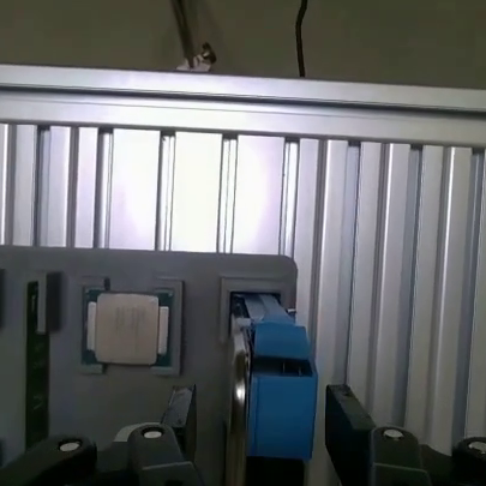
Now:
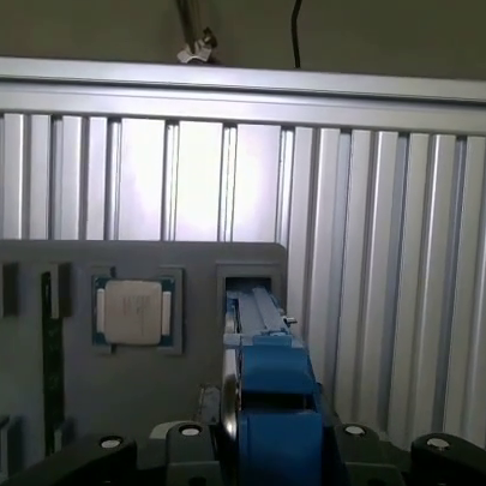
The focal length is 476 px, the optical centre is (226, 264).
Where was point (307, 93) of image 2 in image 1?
[313, 101]
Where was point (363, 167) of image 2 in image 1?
[372, 181]
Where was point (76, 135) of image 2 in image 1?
[64, 145]
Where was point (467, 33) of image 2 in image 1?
[468, 51]
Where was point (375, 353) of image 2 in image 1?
[387, 382]
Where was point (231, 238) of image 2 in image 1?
[232, 252]
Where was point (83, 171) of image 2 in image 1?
[72, 183]
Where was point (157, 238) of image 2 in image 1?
[151, 256]
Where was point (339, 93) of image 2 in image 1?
[346, 101]
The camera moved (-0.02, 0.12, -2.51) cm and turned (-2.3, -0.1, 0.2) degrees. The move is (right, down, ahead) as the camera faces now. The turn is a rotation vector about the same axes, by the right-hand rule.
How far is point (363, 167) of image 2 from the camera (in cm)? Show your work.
Match in image 1: (372, 181)
Lens distortion: small
Corrected for the turn = (372, 181) rotated by (2.3, 0.1, -0.2) degrees = (374, 161)
Disparity in x = 374 - 363 = 11 px
Pixels from centre = 374 - 226 = 148 px
Depth = (focal length × move right - pixels from centre × move ahead) / disparity = (476 × (-0.02) - 148 × (-2.51)) / 11 = (-9.52 - (-371.48)) / 11 = 361.96 / 11 = 32.9 cm
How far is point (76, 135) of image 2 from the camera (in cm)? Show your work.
Match in image 1: (64, 145)
Lens distortion: small
Corrected for the turn = (64, 145) rotated by (2.3, 0.1, -0.2) degrees = (63, 125)
Disparity in x = 63 - 76 = -13 px
Pixels from centre = 63 - 226 = -163 px
Depth = (focal length × move right - pixels from centre × move ahead) / disparity = (476 × (-0.02) - (-163) × (-2.51)) / (-13) = (-9.52 - 409.13) / (-13) = -418.65 / (-13) = 32.2 cm
